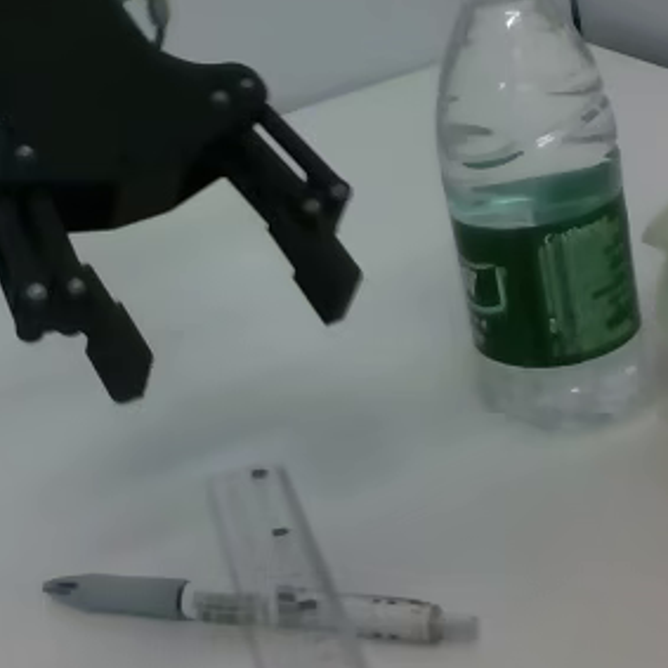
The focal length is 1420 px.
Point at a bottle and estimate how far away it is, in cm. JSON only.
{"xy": [539, 213], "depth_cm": 47.8}
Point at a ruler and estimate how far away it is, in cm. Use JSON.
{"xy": [293, 626], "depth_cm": 44.4}
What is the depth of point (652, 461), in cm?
48.3
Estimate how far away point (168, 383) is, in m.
0.619
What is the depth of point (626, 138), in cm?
75.7
